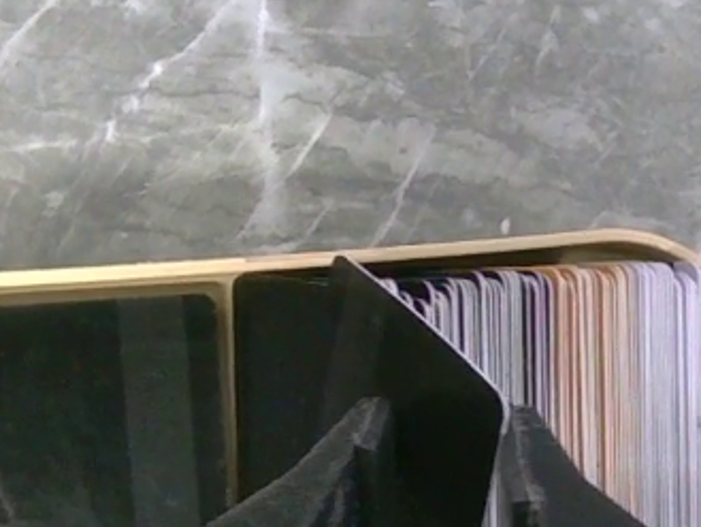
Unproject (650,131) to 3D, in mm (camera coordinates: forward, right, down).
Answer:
(232, 77, -34)

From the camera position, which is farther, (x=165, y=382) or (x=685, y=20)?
(x=685, y=20)

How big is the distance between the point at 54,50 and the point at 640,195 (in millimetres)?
140

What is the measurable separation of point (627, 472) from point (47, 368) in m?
0.118

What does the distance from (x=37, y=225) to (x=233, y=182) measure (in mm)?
41

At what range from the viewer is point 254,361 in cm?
19.6

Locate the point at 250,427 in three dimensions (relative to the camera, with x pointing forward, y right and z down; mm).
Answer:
(198, -20, 35)

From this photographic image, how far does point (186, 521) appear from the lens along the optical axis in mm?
197

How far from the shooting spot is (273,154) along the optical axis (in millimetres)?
213

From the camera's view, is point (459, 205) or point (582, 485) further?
point (459, 205)

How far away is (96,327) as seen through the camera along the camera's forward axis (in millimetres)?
195

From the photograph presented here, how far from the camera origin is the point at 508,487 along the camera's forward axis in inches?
4.57

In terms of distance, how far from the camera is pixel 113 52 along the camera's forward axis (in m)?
0.207

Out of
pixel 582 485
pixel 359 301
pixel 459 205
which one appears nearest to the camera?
pixel 582 485

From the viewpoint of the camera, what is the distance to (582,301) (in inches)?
6.91

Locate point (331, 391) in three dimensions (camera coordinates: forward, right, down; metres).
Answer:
(0.174, -0.003, 0.024)

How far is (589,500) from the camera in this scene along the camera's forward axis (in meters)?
0.096

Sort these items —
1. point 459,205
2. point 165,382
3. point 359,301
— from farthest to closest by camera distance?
point 459,205 > point 165,382 > point 359,301

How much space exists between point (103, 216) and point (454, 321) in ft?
0.270

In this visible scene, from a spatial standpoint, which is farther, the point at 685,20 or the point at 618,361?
the point at 685,20

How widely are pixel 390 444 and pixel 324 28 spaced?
4.27 inches

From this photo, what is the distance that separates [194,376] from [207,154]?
4.9cm

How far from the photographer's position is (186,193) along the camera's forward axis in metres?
0.209
